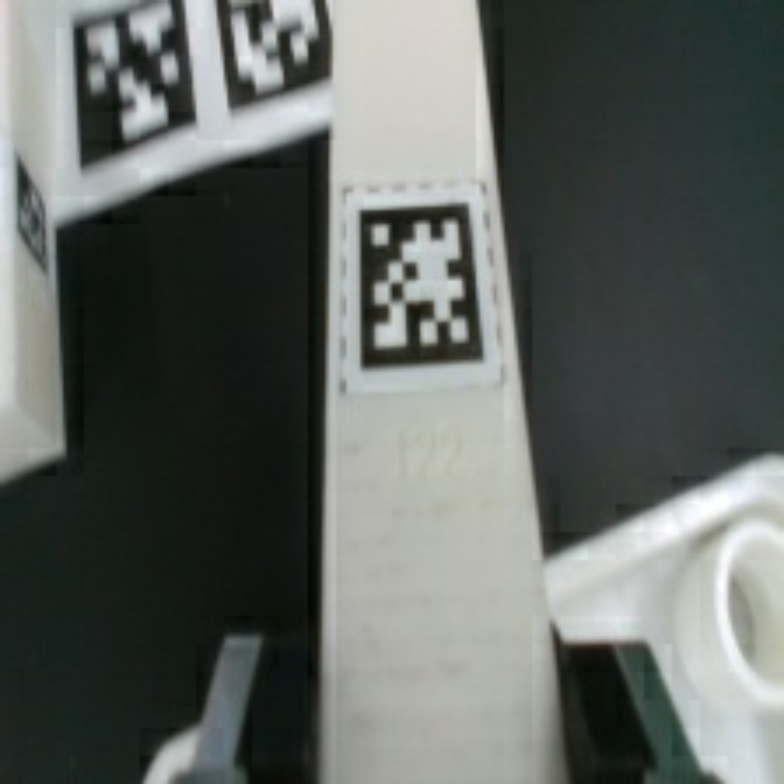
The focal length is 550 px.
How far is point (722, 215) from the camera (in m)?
0.240
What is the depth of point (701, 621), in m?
0.185
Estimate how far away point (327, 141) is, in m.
0.244
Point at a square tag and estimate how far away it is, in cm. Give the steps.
Location: (134, 85)
Edge pixels: (77, 88), (192, 75)
Size in the image = √((192 − 77)² + (88 − 75)²) = 116 px
Physical size ≈ 5.0 cm
Depth = focal length × physical size ÷ size in the image = 550 × 5.0 ÷ 116 = 23.7 cm
